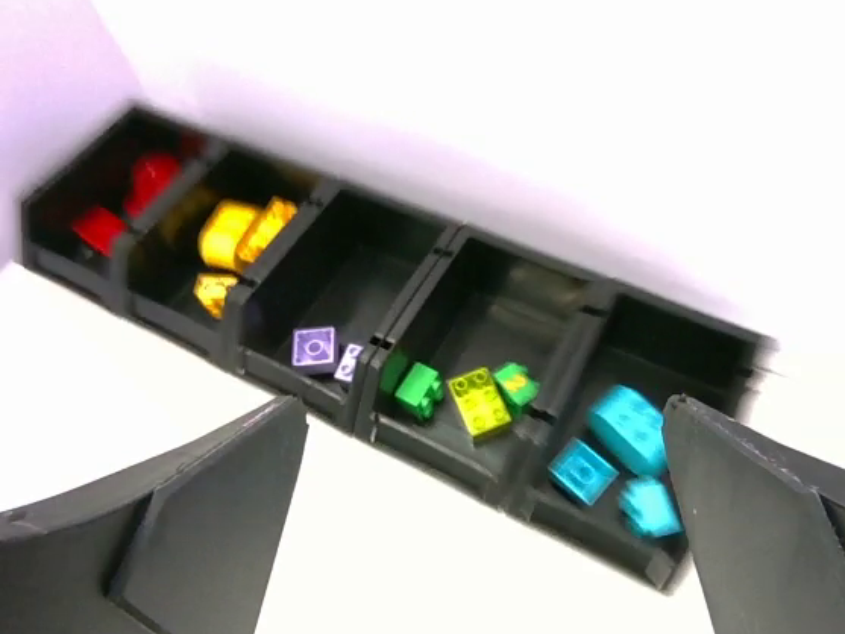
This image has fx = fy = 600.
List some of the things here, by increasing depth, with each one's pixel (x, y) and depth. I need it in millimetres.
- cyan toy block: [647, 504], 393 mm
- cyan toy block: [624, 420], 415 mm
- cyan toy block: [580, 472], 418 mm
- green toy block: [420, 390], 444 mm
- green toy block: [515, 382], 444 mm
- black storage bin: [653, 346], 460 mm
- purple toy block: [345, 372], 466 mm
- purple toy block: [314, 349], 481 mm
- black storage bin: [160, 266], 509 mm
- black storage bin: [490, 301], 515 mm
- black storage bin: [352, 264], 546 mm
- red toy block: [97, 226], 556 mm
- black storage bin: [100, 178], 560 mm
- red toy block: [153, 172], 585 mm

